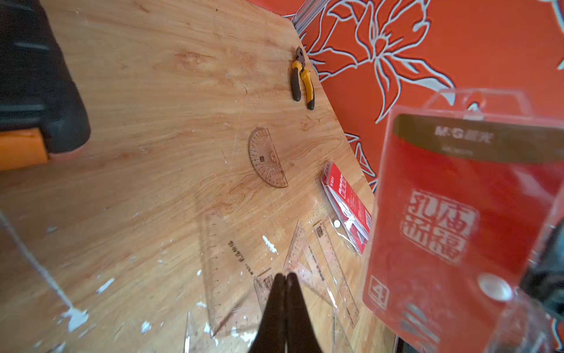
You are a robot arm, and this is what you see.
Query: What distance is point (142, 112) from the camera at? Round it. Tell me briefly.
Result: The distance between the lens and point (142, 112) is 20 centimetres.
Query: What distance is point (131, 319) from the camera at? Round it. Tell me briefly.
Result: The distance between the lens and point (131, 319) is 15 centimetres.
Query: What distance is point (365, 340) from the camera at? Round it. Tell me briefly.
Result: The distance between the lens and point (365, 340) is 32 centimetres.
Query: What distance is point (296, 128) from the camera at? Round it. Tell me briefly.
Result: The distance between the lens and point (296, 128) is 39 centimetres.
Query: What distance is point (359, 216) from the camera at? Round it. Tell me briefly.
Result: The distance between the lens and point (359, 216) is 39 centimetres.
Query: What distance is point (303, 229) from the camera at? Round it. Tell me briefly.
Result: The distance between the lens and point (303, 229) is 31 centimetres.
